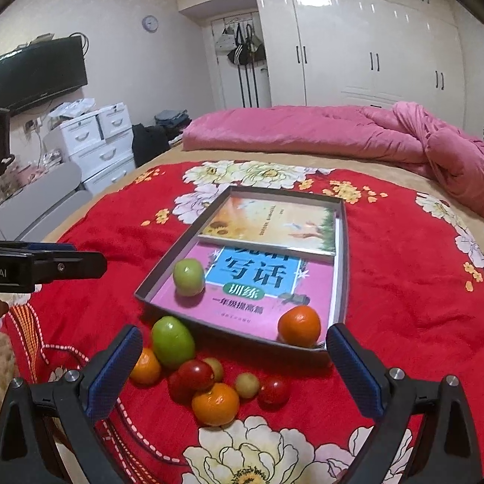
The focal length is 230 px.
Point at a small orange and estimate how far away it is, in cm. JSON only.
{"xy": [299, 326], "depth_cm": 18.8}
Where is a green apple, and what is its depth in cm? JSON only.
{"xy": [189, 274], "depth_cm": 25.5}
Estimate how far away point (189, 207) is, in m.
0.432
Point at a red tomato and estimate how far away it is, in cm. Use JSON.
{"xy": [196, 373], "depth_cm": 16.9}
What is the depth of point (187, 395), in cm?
18.0
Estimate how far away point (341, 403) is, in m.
0.156
